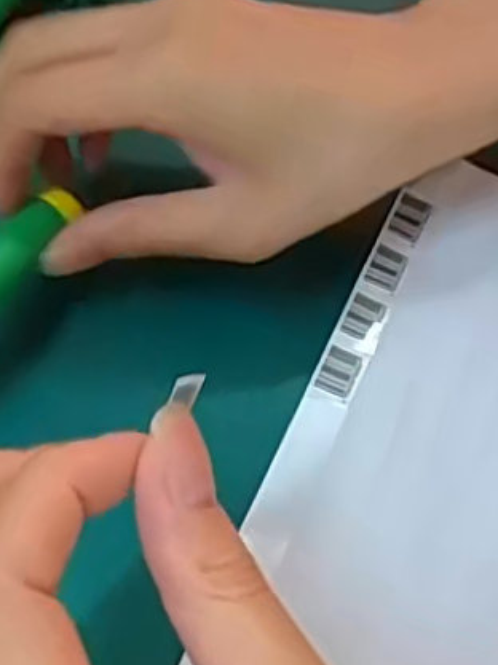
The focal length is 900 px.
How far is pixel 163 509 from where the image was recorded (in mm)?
166

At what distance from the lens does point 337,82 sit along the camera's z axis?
0.801ft

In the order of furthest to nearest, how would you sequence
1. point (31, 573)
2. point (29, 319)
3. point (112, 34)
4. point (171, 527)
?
point (29, 319), point (112, 34), point (171, 527), point (31, 573)

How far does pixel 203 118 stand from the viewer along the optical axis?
0.241m

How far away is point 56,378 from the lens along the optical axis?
28.3 centimetres

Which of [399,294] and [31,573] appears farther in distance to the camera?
[399,294]

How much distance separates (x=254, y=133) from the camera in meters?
0.244

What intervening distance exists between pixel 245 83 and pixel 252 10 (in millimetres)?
23

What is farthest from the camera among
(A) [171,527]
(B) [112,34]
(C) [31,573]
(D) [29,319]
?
(D) [29,319]

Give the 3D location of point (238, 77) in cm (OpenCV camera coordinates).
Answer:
(-0.3, -6.7, 23.7)

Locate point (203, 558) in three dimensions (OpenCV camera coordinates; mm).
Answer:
(-8, 41, 165)

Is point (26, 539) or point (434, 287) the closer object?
point (26, 539)

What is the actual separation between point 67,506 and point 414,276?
0.166 metres

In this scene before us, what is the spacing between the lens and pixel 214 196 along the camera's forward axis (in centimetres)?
25.7

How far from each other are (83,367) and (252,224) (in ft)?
0.241

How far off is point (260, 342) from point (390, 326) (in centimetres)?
4.0

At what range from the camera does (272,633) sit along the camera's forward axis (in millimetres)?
162

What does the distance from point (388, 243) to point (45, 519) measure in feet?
0.579

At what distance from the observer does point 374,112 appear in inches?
9.64

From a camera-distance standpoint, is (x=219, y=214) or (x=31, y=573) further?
(x=219, y=214)

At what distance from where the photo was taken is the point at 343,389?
0.899ft

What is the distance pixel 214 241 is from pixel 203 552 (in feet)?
0.378

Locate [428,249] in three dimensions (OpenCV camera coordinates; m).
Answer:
(0.057, -0.027, 0.295)
